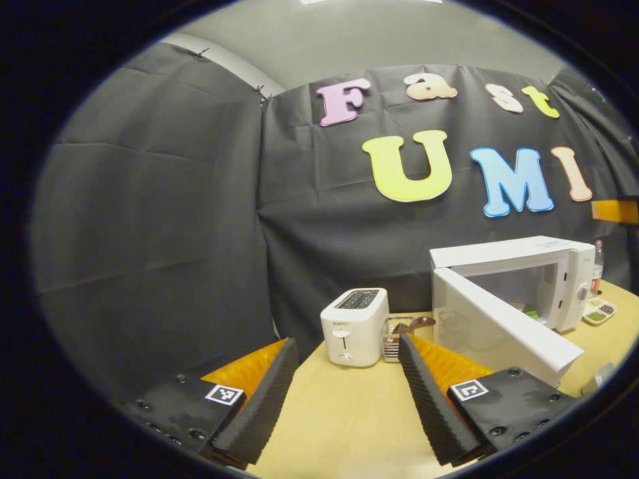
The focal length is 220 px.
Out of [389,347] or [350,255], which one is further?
[350,255]

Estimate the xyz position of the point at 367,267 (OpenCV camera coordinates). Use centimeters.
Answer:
(17.9, 11.9, 78.2)

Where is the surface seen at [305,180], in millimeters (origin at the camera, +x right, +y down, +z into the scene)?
(-65, -286, 882)

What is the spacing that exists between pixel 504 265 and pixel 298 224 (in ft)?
2.417

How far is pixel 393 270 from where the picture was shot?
0.746 m

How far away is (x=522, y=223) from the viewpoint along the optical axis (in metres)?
0.532

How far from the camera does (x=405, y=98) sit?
0.743m

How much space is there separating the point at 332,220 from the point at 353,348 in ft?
1.766

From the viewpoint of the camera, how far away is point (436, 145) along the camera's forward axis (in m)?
0.681

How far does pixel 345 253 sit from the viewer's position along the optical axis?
810mm

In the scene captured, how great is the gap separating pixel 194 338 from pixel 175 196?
522 mm

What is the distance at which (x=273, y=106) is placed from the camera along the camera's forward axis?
42.06 inches

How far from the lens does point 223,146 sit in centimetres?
78.1

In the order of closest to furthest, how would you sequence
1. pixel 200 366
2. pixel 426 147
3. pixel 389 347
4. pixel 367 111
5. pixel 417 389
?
1. pixel 417 389
2. pixel 389 347
3. pixel 200 366
4. pixel 426 147
5. pixel 367 111

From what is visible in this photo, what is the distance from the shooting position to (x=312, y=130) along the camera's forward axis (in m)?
0.914

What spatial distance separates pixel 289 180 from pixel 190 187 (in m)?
0.435

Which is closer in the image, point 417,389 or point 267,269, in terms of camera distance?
point 417,389
